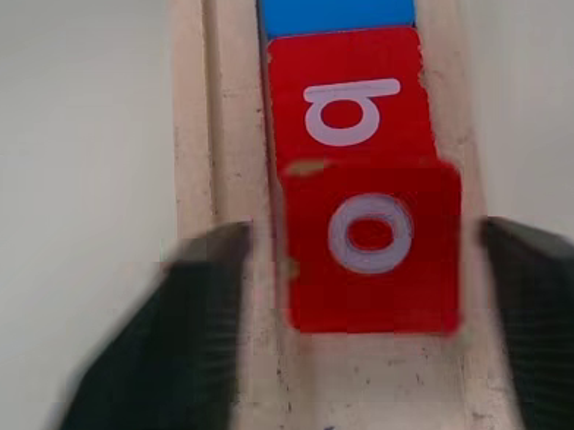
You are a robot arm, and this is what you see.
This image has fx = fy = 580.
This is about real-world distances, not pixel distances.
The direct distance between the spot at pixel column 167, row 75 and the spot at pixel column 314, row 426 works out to 3.3 in.
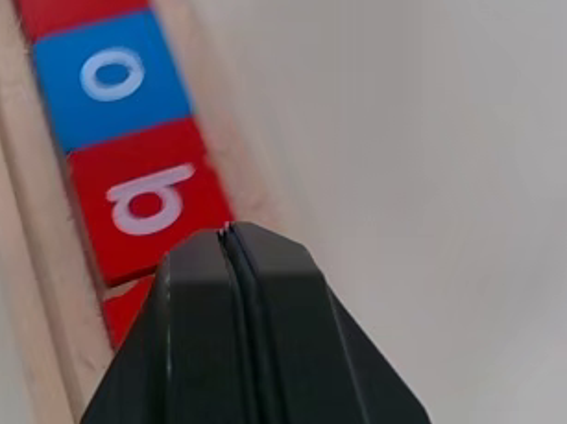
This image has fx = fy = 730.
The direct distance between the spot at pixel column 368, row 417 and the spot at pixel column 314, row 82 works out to 5.3 in.
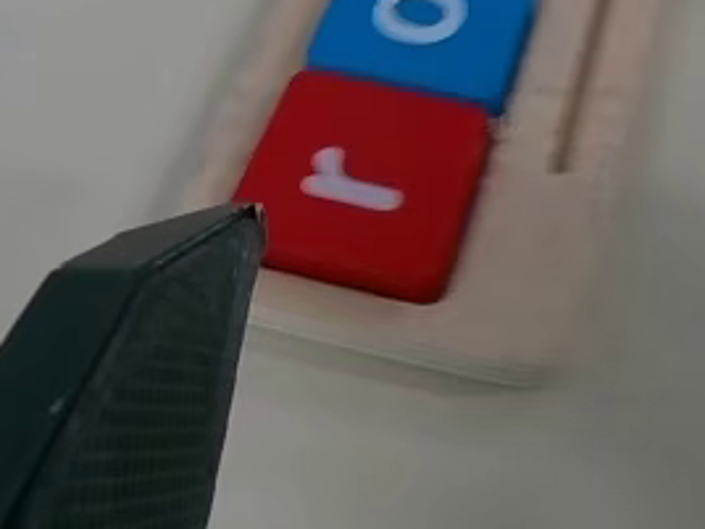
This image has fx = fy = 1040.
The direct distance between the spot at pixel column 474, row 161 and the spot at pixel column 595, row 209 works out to 0.7 in.
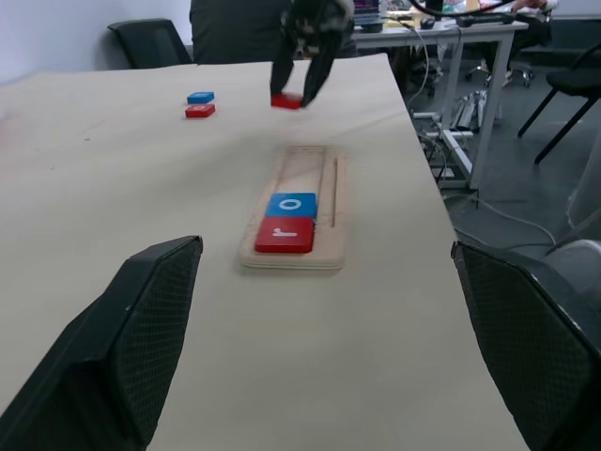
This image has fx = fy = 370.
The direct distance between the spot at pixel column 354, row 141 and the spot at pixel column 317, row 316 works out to 8.3 in.
